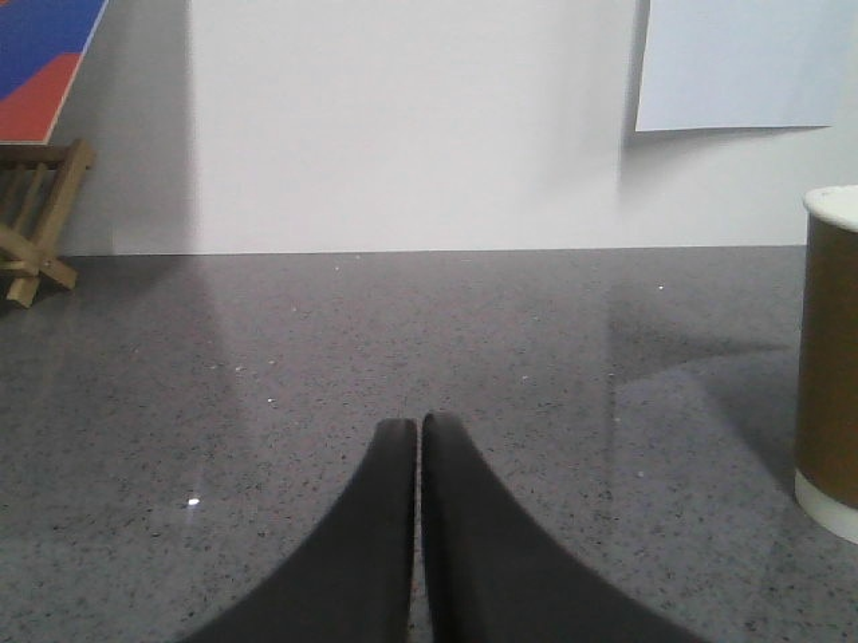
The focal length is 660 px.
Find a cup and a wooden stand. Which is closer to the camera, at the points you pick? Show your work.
Cup: pixel (827, 363), depth ~ 26.0 cm
Wooden stand: pixel (34, 221), depth ~ 59.7 cm
Compare the depths: 26.0 < 59.7
Answer: cup
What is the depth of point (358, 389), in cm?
36.9
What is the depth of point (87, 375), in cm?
40.1
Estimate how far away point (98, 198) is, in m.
0.646
